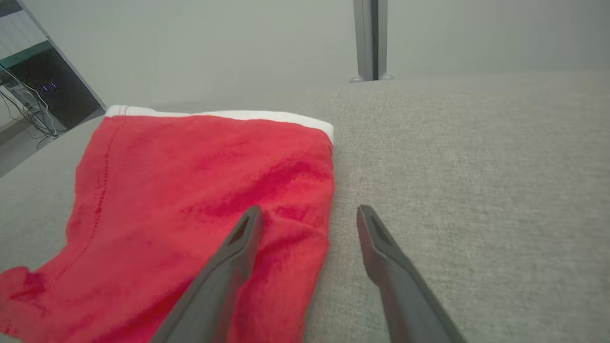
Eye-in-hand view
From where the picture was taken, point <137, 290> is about 9.7 cm away.
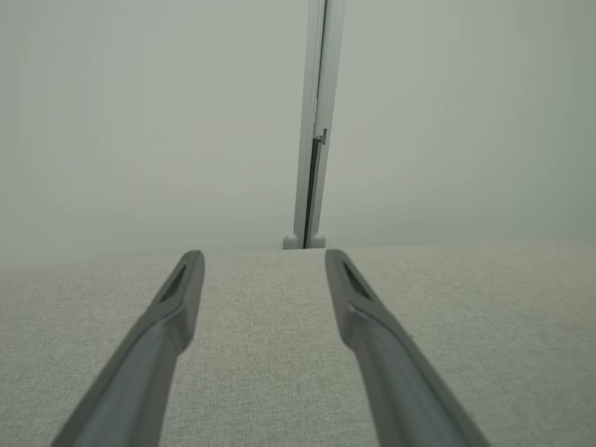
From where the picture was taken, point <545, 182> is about 89.0 cm away.
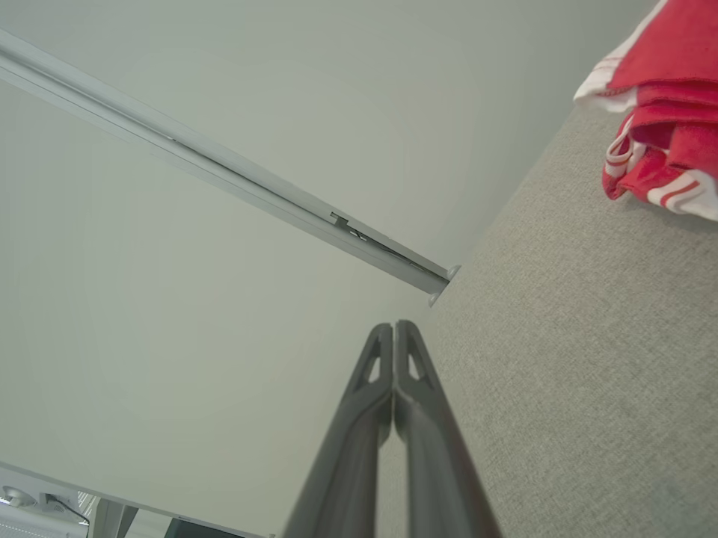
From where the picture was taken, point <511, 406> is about 22.8 cm away.
